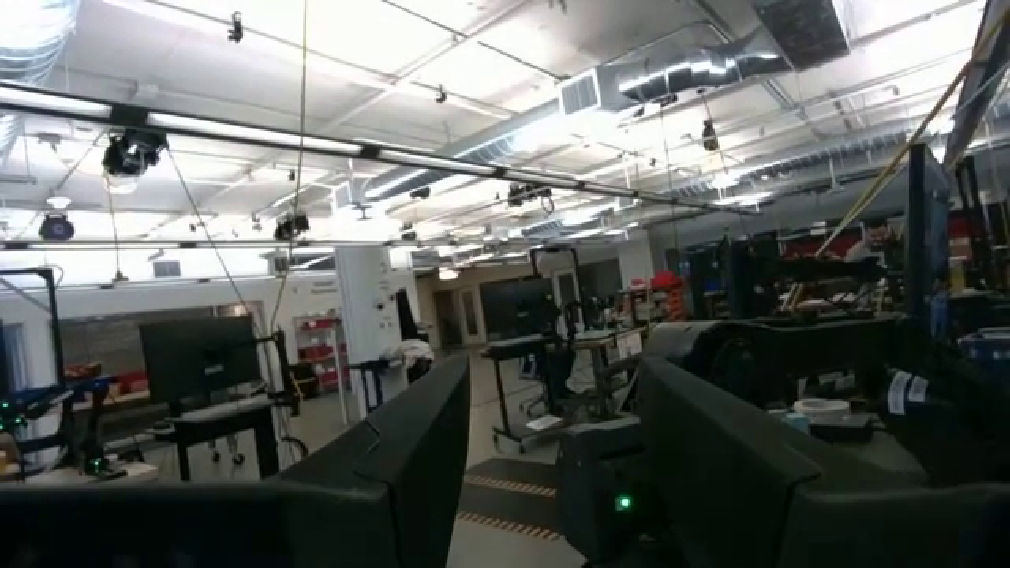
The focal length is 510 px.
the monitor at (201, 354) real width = 0.57 meters.
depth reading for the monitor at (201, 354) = 2.78 meters.
